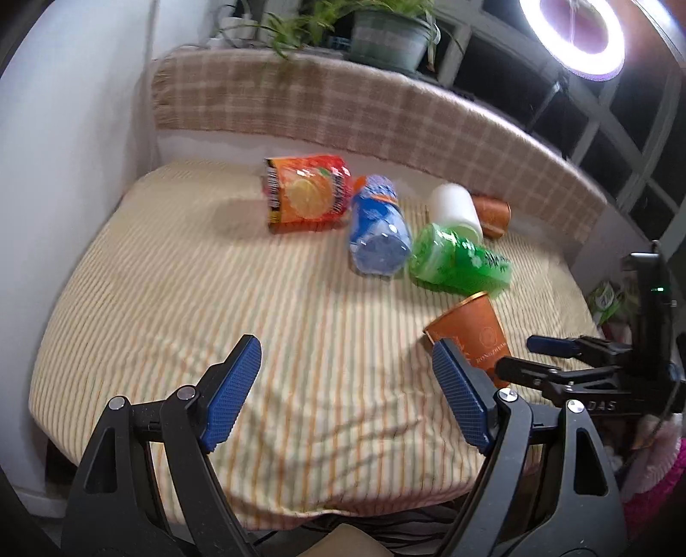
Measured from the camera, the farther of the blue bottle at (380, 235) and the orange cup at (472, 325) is the blue bottle.
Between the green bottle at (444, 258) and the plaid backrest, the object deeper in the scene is the plaid backrest.
